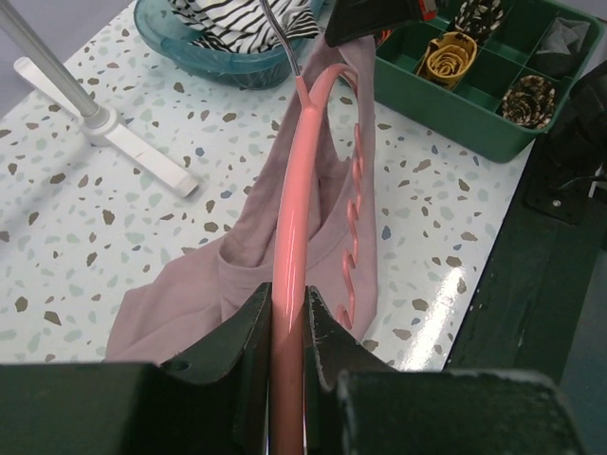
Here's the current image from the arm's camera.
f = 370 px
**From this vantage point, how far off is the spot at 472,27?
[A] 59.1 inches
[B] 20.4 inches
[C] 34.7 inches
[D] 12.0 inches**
B

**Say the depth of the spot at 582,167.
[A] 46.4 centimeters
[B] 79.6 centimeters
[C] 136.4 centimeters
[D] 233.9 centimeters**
A

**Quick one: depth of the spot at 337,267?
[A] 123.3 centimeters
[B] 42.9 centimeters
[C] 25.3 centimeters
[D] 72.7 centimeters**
B

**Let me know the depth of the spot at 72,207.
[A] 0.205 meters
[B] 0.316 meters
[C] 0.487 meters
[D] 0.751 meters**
C

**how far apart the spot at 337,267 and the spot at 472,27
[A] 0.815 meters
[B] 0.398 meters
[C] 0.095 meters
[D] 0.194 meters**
B

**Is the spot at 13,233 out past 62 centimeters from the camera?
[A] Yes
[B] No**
B

